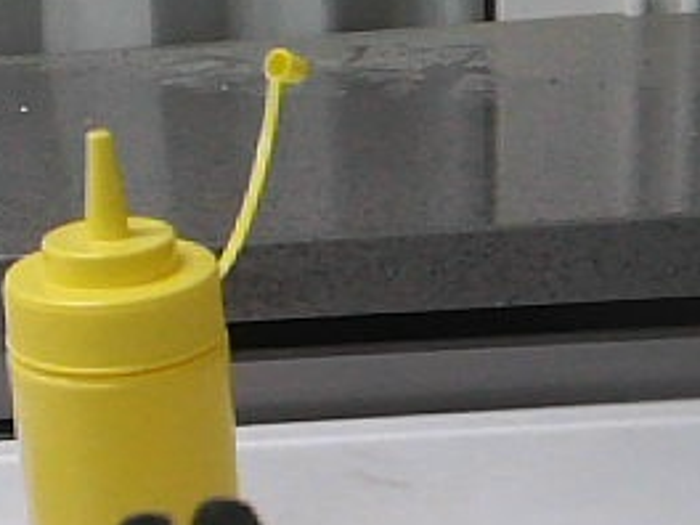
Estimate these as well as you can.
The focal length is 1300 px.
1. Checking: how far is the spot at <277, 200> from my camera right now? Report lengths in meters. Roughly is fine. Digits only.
0.68
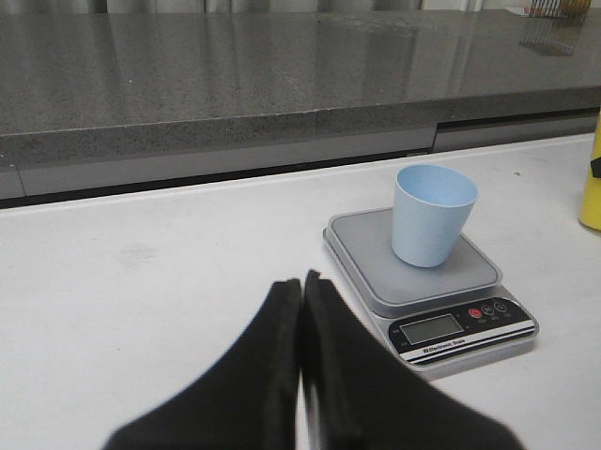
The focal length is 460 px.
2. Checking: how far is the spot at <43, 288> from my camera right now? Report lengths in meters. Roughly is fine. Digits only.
0.46
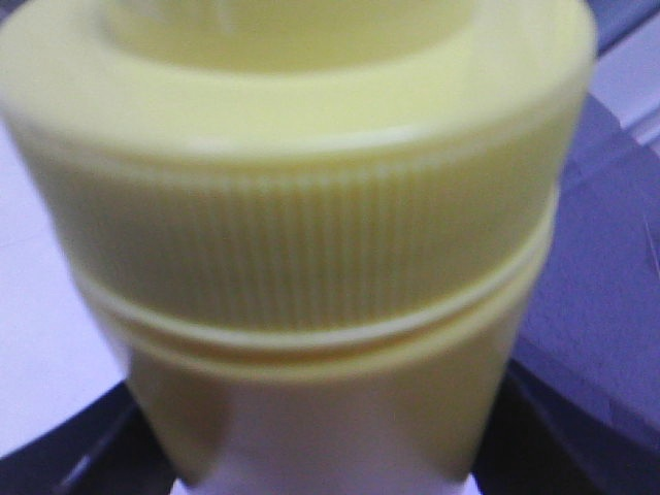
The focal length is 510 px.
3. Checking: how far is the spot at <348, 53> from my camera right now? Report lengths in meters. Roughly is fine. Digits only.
0.10
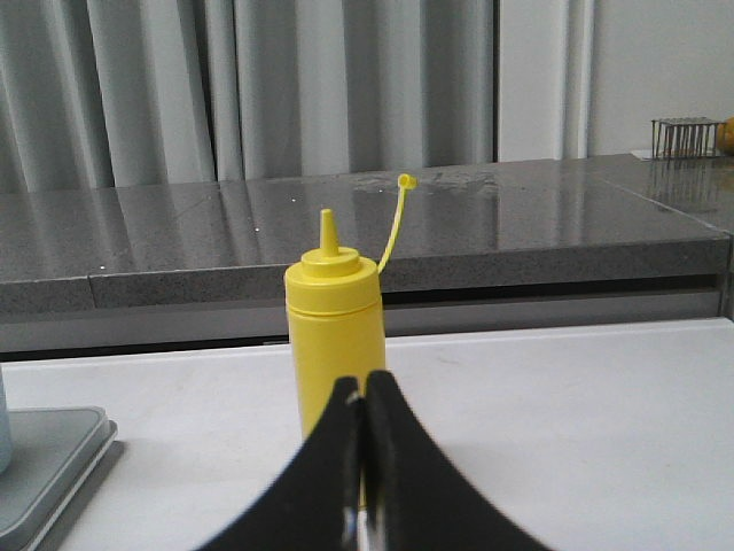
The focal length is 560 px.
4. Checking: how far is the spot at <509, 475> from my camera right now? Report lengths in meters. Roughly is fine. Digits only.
0.41
